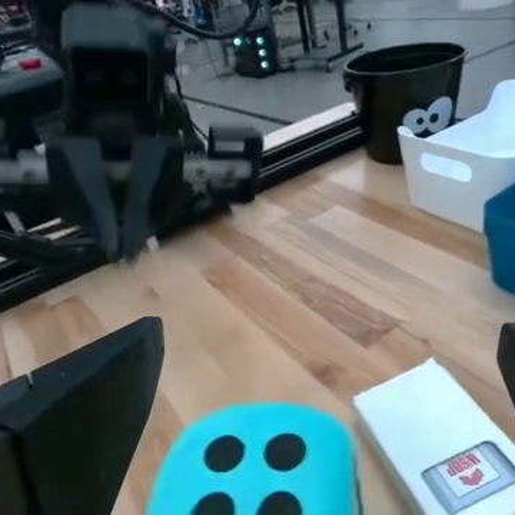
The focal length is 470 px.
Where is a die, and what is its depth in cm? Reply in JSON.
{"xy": [262, 458], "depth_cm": 18.5}
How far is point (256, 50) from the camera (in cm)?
502.3
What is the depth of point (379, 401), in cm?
27.3
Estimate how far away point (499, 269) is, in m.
0.354
